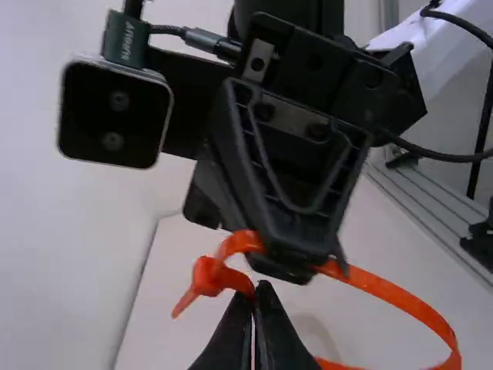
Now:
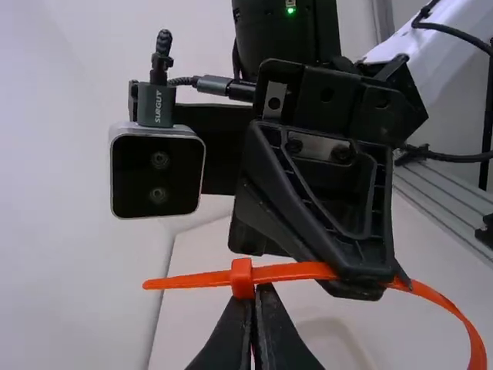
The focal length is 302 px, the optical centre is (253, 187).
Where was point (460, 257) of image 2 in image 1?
[442, 263]
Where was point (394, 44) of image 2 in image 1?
[400, 32]
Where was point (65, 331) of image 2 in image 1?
[31, 312]
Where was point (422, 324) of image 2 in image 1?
[400, 328]
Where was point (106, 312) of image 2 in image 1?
[78, 295]
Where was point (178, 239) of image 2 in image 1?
[161, 225]
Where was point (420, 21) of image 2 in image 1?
[430, 9]
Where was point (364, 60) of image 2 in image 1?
[367, 47]
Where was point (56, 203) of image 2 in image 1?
[32, 177]
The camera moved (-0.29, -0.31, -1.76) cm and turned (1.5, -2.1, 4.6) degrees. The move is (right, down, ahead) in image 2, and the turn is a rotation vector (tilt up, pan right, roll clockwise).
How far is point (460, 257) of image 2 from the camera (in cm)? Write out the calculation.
Same point in image 1: (442, 263)
Lens distortion: small
Without the rotation = (442, 263) rotated by (-1.5, 2.1, -4.6) degrees = (465, 257)
Shift in x = 465 - 460 = 5 px, too small to triangulate
Estimated depth ≈ 57.3 cm
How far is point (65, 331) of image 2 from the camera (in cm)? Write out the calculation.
Same point in image 1: (31, 312)
Lens distortion: small
Without the rotation = (31, 312) rotated by (-1.5, 2.1, -4.6) degrees = (56, 335)
Shift in x = 56 - 65 = -9 px, too small to triangulate
Estimated depth ≈ 45.5 cm
